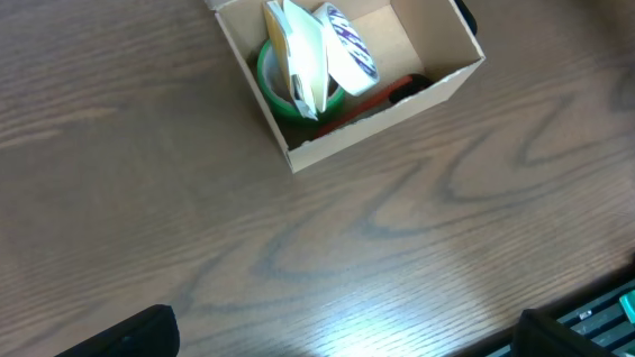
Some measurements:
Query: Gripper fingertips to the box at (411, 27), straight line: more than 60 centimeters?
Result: nope
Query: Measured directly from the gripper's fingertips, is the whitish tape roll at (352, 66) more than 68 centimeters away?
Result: nope
